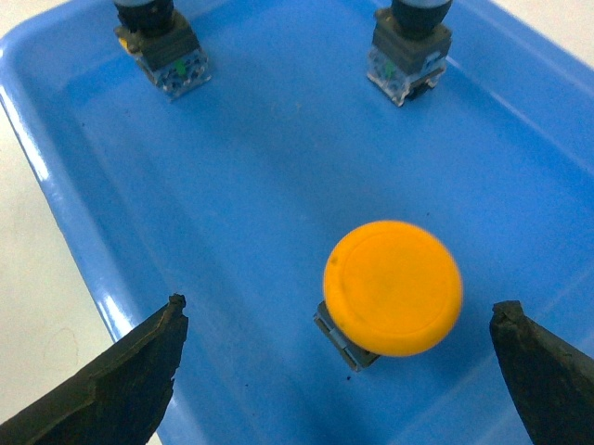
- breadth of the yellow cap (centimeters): 3.8
